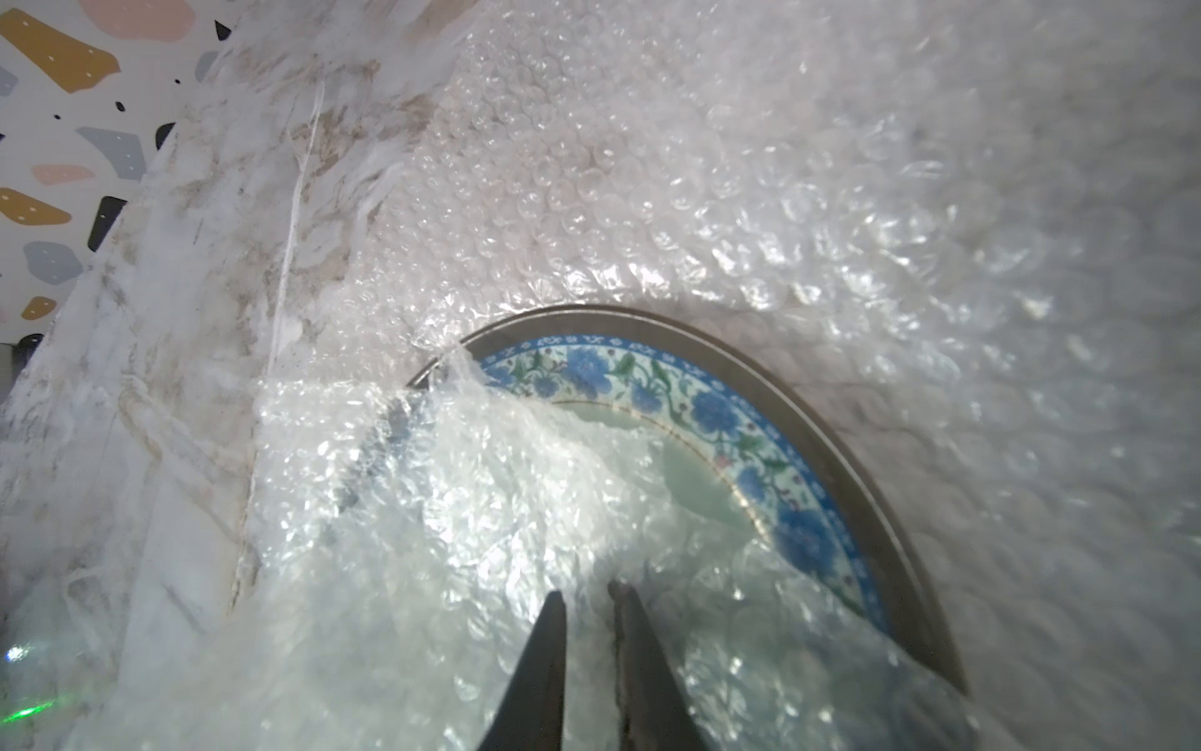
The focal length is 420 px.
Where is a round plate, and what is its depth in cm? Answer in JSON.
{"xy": [623, 366], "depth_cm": 11.0}
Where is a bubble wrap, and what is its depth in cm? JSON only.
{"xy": [898, 191], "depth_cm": 9.9}
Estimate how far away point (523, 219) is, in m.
0.146
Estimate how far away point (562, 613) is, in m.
0.085
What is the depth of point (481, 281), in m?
0.148
